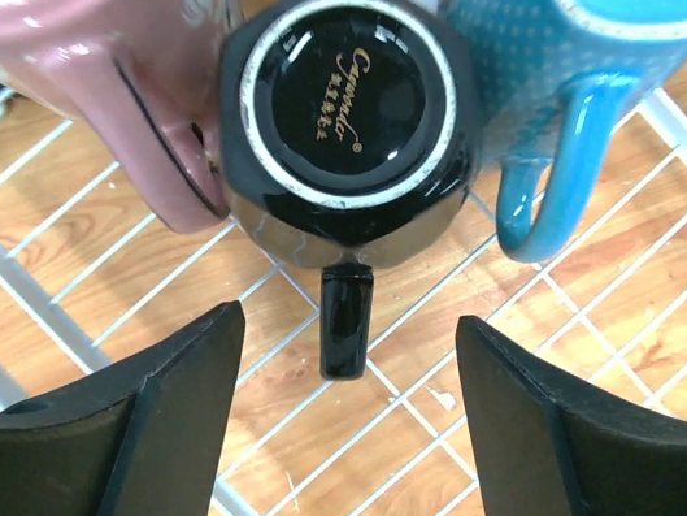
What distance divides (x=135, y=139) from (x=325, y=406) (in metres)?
0.174

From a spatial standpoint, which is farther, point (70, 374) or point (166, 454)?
point (70, 374)

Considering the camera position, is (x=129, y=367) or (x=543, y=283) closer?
(x=129, y=367)

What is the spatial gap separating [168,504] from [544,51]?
0.449ft

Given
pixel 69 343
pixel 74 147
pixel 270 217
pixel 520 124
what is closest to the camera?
pixel 270 217

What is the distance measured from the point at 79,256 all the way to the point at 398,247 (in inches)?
7.97

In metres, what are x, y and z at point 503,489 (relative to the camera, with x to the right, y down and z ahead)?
(0.032, 0.047, 0.102)

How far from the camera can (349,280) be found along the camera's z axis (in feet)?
0.468

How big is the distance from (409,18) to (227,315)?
0.279 feet

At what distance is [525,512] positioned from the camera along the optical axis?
8.8 centimetres

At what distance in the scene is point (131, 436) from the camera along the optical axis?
0.257 ft

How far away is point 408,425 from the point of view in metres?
0.269

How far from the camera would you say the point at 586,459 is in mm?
66

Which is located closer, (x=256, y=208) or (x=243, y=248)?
(x=256, y=208)

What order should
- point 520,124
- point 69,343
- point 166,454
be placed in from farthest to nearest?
1. point 69,343
2. point 520,124
3. point 166,454

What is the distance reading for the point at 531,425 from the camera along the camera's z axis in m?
0.087

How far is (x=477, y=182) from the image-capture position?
0.268m

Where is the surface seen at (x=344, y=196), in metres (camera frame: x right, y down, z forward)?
(0.000, -0.013, 0.109)

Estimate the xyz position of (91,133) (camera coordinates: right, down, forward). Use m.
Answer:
(-0.130, -0.064, 0.262)

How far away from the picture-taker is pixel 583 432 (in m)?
0.068

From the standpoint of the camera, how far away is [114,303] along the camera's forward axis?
26.4 centimetres

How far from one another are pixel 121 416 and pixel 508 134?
0.480 ft

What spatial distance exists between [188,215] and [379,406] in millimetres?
153
